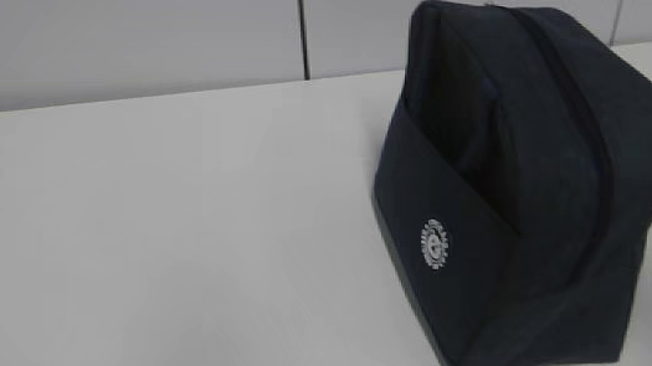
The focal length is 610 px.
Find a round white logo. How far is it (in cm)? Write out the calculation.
Location: (435, 242)
Edges: (435, 220), (435, 269)
Apparent span = 269 − 220 = 49 px
Actual span ≈ 3.2 cm
Depth = focal length × actual span ÷ apparent span = 610 × 3.2 ÷ 49 = 39.8 cm
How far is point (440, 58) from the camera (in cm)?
39.5
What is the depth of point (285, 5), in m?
0.651
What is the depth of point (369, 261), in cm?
47.9
